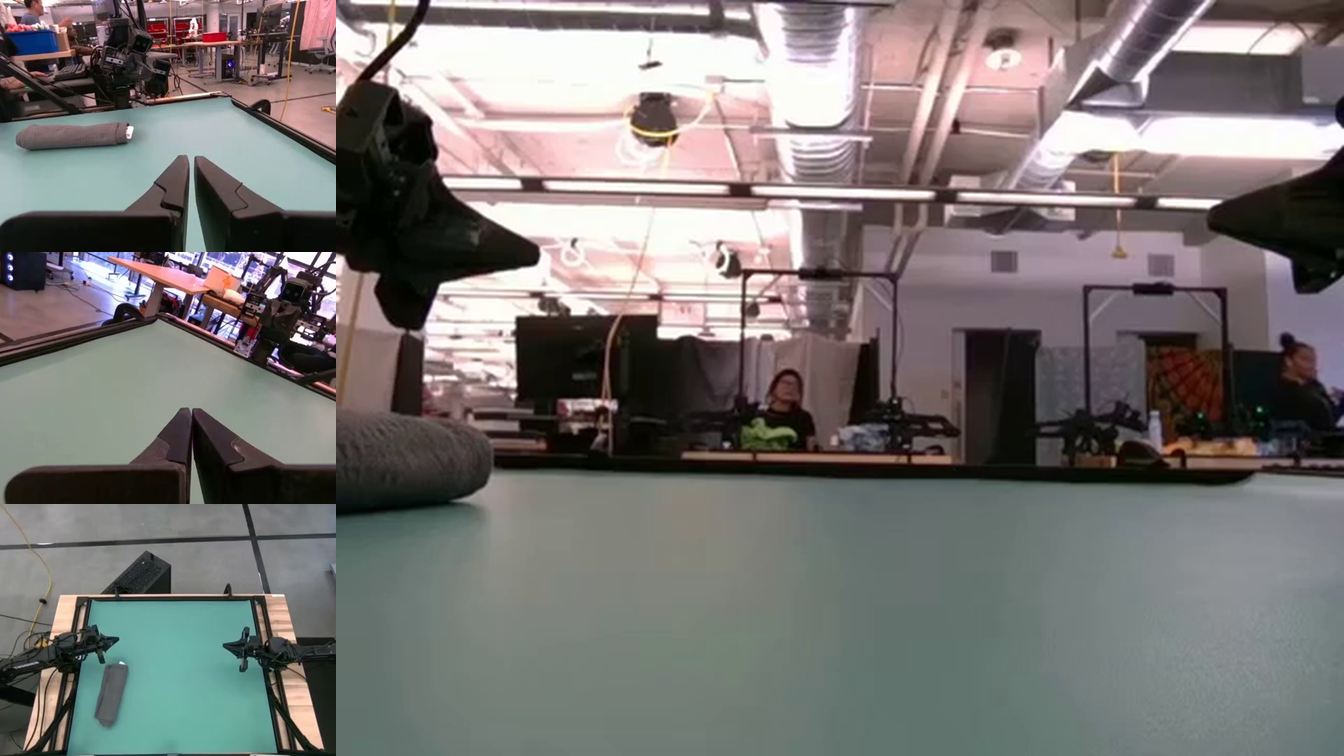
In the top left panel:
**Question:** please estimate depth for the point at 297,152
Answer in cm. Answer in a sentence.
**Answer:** Measured from the camera, the point at 297,152 is 42.0 cm away.

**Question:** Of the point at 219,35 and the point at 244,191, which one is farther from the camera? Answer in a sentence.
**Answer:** Of the two, the point at 244,191 and the point at 219,35, the farther is the point at 219,35.

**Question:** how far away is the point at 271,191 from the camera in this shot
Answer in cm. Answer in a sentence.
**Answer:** Looking through the camera, the point at 271,191 is about 32.4 cm away.

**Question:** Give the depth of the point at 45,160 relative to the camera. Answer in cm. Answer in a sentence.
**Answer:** The camera sees the point at 45,160 at a depth of 43.8 cm.

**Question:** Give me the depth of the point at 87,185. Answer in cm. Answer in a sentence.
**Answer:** Seen from the camera, the point at 87,185 lies at a depth of 35.7 cm.

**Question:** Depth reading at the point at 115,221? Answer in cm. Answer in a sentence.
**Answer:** The camera's distance to the point at 115,221 comes out to 3.4 cm.

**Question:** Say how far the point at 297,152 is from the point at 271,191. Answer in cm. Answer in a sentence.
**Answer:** The straight-line distance between the point at 297,152 and the point at 271,191 is 14.2 cm.

